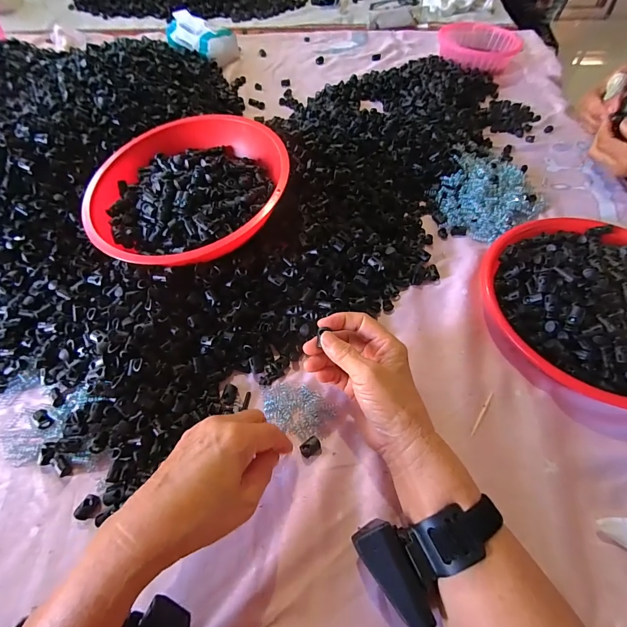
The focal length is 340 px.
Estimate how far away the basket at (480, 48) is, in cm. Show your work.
Endpoints: (438, 31), (520, 52)
Physical size ≈ 18.8 cm
Apparent size = √((520 − 438)² + (52 − 31)²) = 85 px
Distance from the camera = focal length × physical size ÷ apparent size = 340 × 18.8 ÷ 85 = 75.2 cm
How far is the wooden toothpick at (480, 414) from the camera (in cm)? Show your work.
Endpoints: (492, 392), (471, 436)
Physical size ≈ 4.9 cm
Apparent size = √((492 − 471)² + (436 − 392)²) = 49 px
Distance from the camera = focal length × physical size ÷ apparent size = 340 × 4.9 ÷ 49 = 34.0 cm
